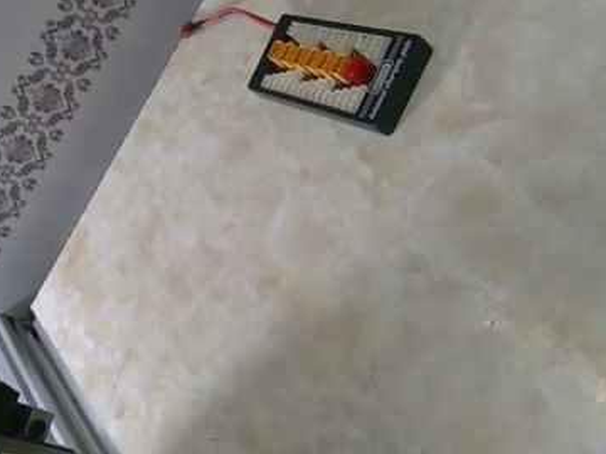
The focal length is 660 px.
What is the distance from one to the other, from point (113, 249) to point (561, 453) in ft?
1.416

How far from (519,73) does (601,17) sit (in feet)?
0.170

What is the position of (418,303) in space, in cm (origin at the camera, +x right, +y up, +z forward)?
(6.9, -4.7, 40.9)

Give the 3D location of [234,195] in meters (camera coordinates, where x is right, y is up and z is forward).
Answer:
(-0.056, 0.025, 0.539)

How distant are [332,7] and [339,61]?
8.2cm

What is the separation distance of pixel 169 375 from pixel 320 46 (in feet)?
0.927

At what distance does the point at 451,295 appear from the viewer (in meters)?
0.397

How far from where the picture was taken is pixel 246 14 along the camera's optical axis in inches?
23.17

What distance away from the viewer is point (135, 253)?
598mm

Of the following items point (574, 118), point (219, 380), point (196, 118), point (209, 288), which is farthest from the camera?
point (196, 118)

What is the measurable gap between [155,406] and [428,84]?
1.049 ft

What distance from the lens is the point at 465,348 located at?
0.382m

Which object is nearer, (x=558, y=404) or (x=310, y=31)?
(x=558, y=404)

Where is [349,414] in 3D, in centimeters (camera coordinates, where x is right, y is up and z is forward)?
(2.8, -11.7, 41.3)

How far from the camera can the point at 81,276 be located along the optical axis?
641 millimetres

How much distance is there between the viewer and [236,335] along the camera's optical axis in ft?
1.609

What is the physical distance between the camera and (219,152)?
0.569 metres

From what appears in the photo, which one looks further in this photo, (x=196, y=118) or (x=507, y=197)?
(x=196, y=118)

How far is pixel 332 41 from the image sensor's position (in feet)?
1.635

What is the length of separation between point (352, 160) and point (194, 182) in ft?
0.542

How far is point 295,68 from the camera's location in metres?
0.511

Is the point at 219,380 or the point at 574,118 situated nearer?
the point at 574,118

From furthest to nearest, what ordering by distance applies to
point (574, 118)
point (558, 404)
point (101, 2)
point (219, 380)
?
point (101, 2) > point (219, 380) > point (574, 118) > point (558, 404)
